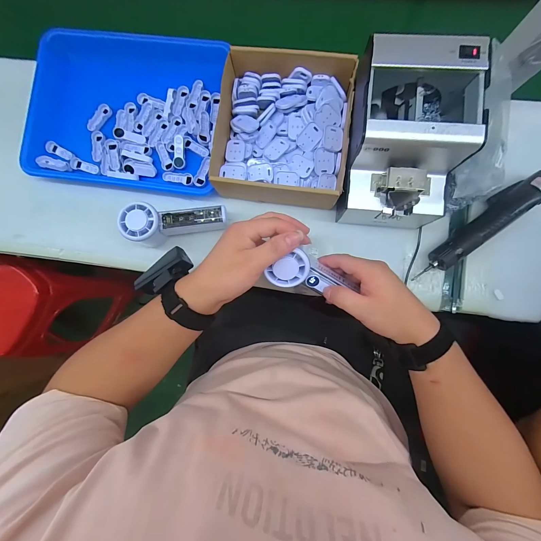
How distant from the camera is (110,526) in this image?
0.152 m

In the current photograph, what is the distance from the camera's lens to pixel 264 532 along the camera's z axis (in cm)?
17.2

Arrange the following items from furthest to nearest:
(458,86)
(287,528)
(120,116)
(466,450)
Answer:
1. (120,116)
2. (458,86)
3. (466,450)
4. (287,528)

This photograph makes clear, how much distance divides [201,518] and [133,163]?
1.507 feet

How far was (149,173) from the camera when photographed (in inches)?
16.77

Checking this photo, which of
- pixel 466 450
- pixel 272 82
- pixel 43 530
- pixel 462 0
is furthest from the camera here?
pixel 462 0

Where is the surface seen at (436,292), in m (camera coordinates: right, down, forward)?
(0.254, 0.034, 0.398)

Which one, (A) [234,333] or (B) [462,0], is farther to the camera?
(B) [462,0]

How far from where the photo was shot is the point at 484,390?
297 millimetres

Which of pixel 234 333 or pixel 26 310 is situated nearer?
pixel 234 333

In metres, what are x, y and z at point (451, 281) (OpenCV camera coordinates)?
(0.283, 0.018, 0.405)

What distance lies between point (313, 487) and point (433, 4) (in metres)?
1.122

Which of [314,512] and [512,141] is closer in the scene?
[314,512]

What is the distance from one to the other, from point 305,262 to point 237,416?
0.579 feet

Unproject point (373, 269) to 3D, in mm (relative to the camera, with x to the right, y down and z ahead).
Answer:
(121, -1, 306)

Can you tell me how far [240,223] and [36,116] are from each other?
1.408 feet

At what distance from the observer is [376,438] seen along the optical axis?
11.34 inches

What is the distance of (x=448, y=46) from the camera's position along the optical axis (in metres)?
0.278

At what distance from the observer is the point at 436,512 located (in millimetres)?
229

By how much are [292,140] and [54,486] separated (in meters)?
0.452

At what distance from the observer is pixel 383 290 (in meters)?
0.293

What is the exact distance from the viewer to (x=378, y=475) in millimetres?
233

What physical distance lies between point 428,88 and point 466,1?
70.7 cm
